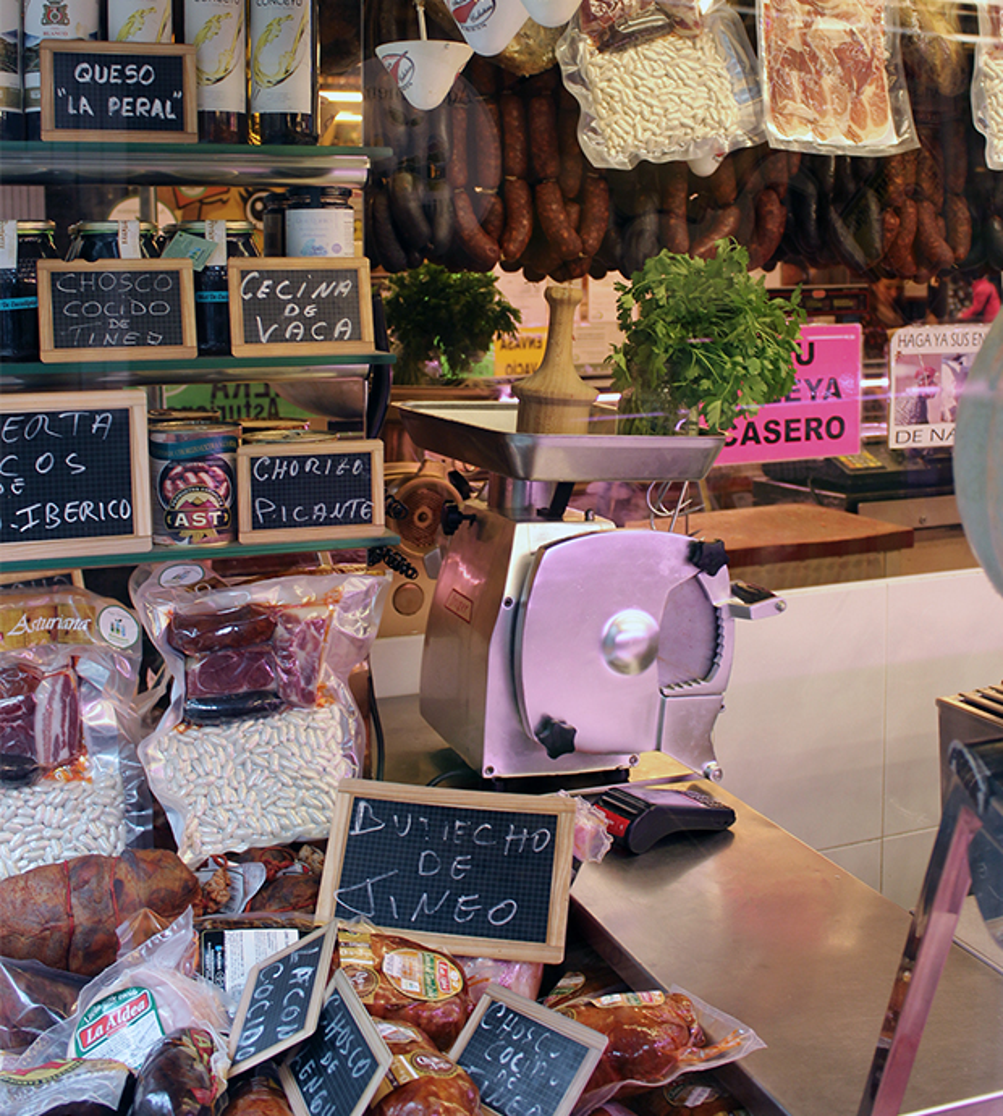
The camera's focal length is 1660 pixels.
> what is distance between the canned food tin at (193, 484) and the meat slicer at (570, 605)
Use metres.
Around 0.431 m, point to point.
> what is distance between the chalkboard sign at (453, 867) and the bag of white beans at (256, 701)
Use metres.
Around 0.275 m, point to point.
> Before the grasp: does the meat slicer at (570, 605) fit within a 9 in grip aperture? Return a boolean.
False
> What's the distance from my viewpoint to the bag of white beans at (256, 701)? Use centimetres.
Approximately 172.6 cm.
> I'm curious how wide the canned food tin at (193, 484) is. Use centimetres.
About 8.5 cm across.
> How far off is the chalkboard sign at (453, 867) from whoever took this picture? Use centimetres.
It's about 164.0 cm away.
